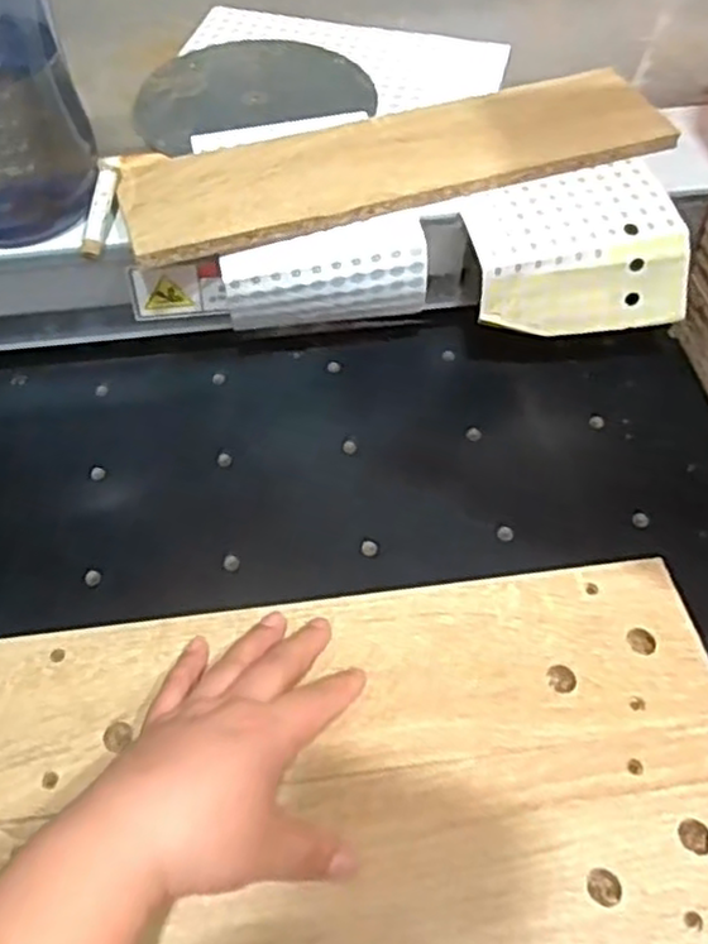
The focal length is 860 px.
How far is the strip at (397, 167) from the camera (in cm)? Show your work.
Edge pixels: (120, 217), (662, 113)
Physical size ≈ 37.3 cm
Apparent size = √((662 - 120)² + (217 - 113)²) = 552 px
Depth = focal length × physical size / apparent size = 860 × 37.3 / 552 = 58.1 cm
